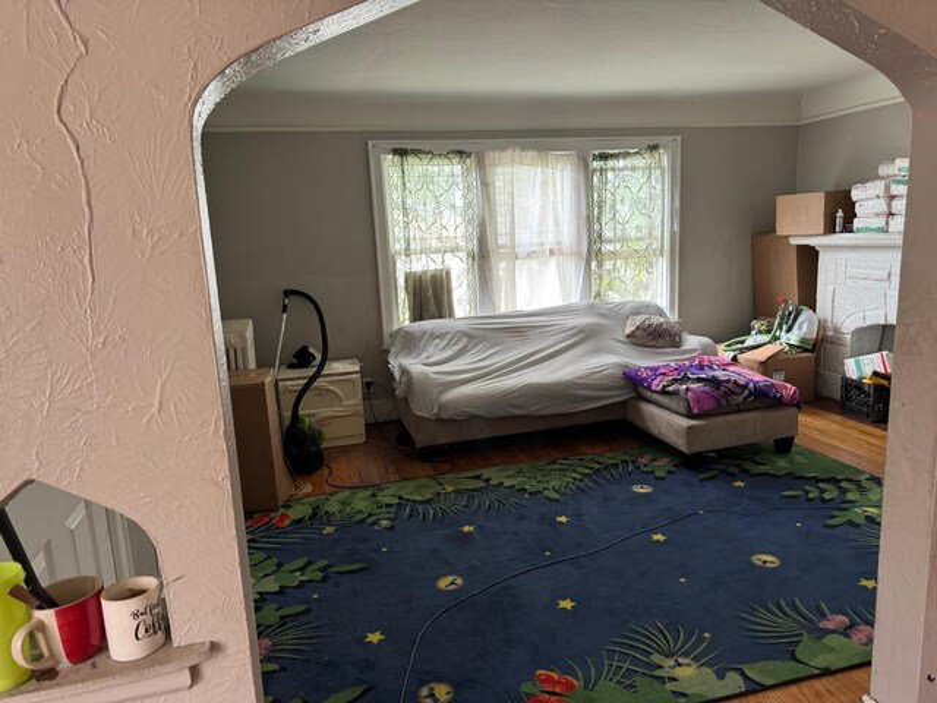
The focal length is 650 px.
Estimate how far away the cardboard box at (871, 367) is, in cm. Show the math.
Edge pixels: (843, 369), (893, 361)
Actual size ~ 34.8 cm
Size in pixels = sqrt((893 - 843)**2 + (369 - 361)**2) = 51 px
Depth = focal length * actual size / size in pixels = 650 * 34.8 / 51 = 443.5 cm
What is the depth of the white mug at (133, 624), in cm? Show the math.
Edge pixels: (133, 577), (133, 661)
Actual size ~ 13.7 cm
Size in pixels = 661 - 577 = 84 px
Depth = focal length * actual size / size in pixels = 650 * 13.7 / 84 = 106.0 cm
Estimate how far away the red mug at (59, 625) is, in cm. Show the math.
Edge pixels: (60, 580), (60, 667)
Actual size ~ 14.0 cm
Size in pixels = 667 - 580 = 87 px
Depth = focal length * actual size / size in pixels = 650 * 14.0 / 87 = 104.6 cm
